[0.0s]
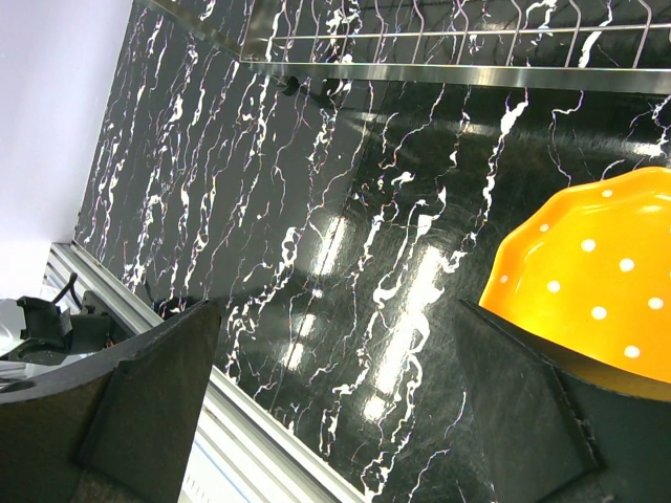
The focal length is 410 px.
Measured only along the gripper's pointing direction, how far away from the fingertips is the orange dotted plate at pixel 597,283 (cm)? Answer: 8.0
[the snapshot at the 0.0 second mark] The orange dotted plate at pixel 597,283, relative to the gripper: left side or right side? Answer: right
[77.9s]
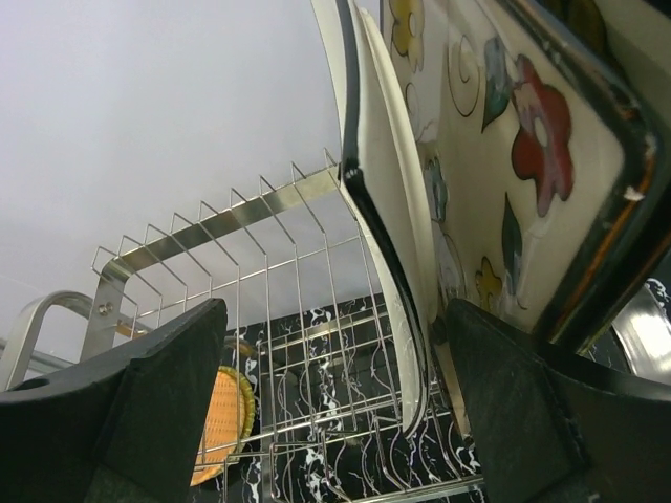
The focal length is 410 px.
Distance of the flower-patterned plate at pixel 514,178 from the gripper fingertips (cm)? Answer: 7.4
